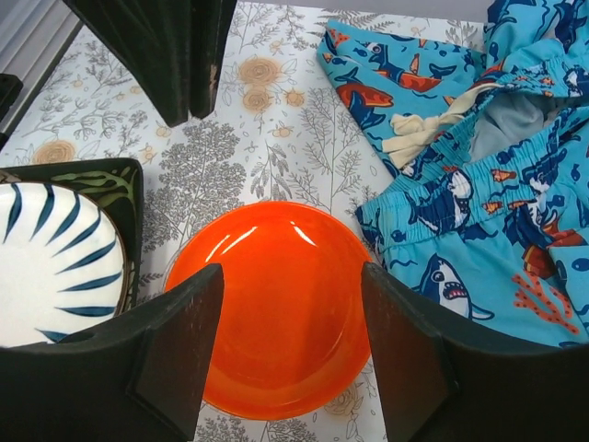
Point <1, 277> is 0.022 metres above the work surface.
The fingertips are 0.131 metres off the work surface.
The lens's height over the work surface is 0.273 metres.
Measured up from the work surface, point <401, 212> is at 0.042 metres.
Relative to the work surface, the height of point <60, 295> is 0.022 metres.
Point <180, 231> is 0.000 metres above the work surface.
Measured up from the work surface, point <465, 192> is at 0.053 metres.
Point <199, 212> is 0.000 metres above the work surface.
